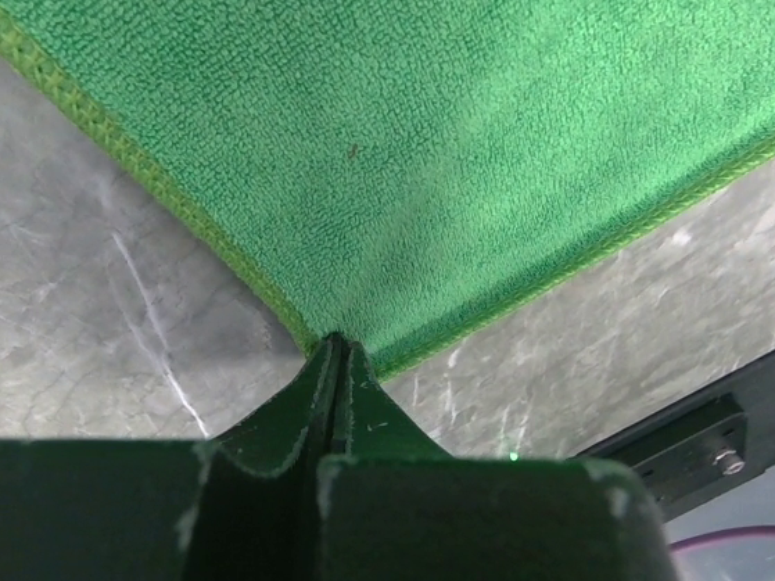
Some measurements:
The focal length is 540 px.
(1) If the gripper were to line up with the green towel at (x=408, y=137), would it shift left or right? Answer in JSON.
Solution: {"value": "right"}
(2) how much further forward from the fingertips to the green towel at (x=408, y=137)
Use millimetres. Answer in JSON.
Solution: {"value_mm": 16}
